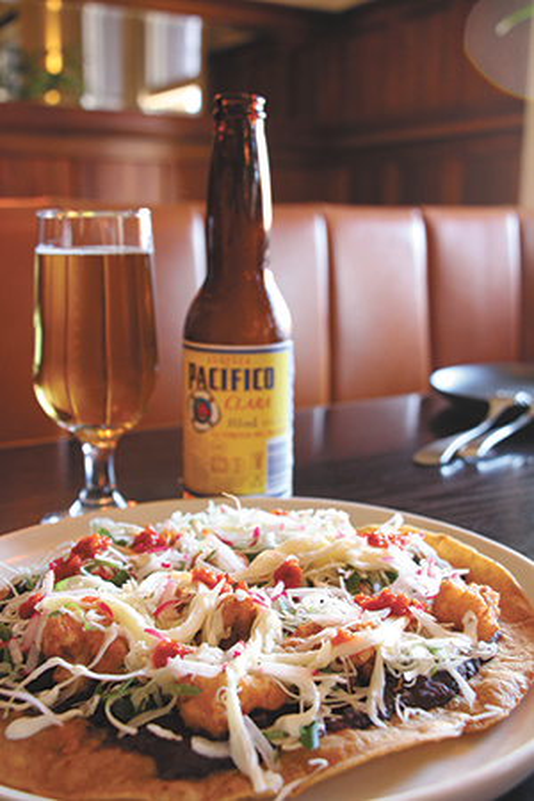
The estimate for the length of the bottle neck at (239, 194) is 4.0 inches.
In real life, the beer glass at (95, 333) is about 6.7 inches long.
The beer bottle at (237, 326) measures 2.4 inches across.
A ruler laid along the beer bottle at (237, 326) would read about 8.9 inches.
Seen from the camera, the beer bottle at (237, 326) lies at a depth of 26.9 inches.
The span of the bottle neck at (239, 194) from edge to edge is 1.3 inches.
